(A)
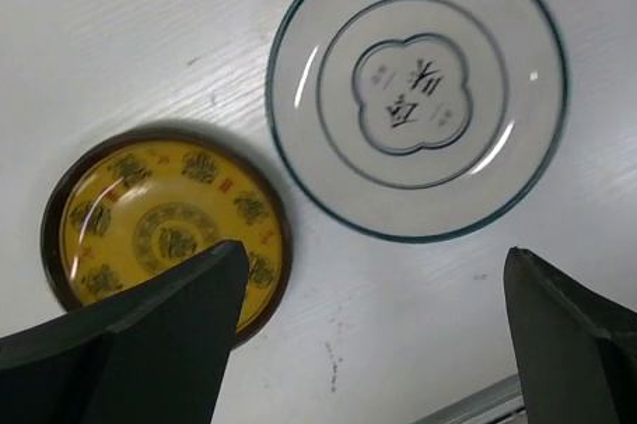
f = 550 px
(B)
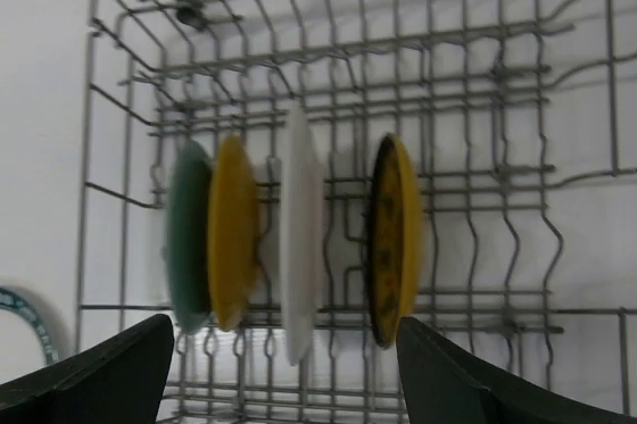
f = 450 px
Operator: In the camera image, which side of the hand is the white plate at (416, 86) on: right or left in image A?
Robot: Right.
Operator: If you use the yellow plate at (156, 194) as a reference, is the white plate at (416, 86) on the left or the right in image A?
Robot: Right.
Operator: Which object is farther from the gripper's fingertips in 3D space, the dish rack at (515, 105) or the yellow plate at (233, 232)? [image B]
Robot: The dish rack.
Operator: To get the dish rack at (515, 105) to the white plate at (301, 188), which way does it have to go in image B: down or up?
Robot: Down.
